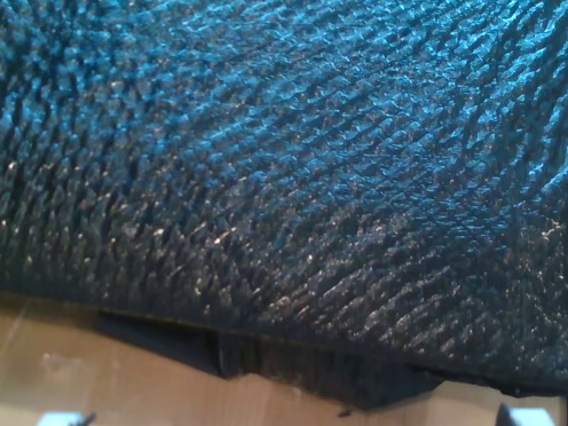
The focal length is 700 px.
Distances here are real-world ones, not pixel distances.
Pixel (30,259) lies at a distance from pixel (89,296) of about 2.9 centimeters.
The camera's distance to pixel (63,324) comes out to 35.2 centimeters.
Measured in 3D, the distance from pixel (554,306) to pixel (109,412) is 20.7 centimeters.
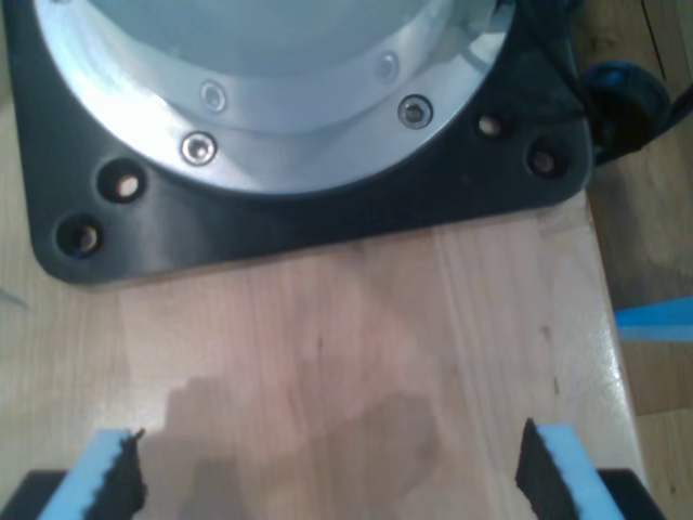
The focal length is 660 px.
The bare wooden tabletop at pixel (357,346) lies at a distance from the silver flange at pixel (303,163) of about 5.1 centimeters.
The camera's distance to the bare wooden tabletop at pixel (357,346) comes out to 17.2 centimeters.
Measured in 3D, the distance from pixel (3,313) to pixel (496,368) is 12.8 centimeters.
